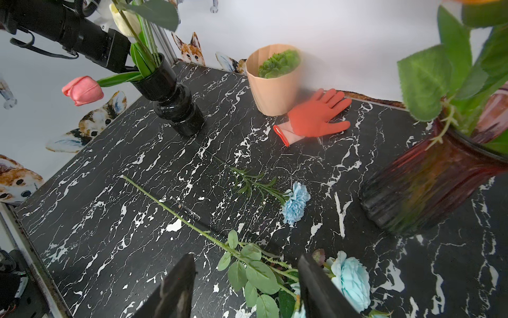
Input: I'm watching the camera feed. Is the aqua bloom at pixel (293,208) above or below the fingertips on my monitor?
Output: above
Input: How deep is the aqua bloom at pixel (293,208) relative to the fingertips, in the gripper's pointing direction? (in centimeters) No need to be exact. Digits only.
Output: 19
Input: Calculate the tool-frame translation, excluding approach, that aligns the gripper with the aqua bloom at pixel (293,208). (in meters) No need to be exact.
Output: right: 0.08, then down: 0.12
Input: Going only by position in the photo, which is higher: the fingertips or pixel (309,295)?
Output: the fingertips
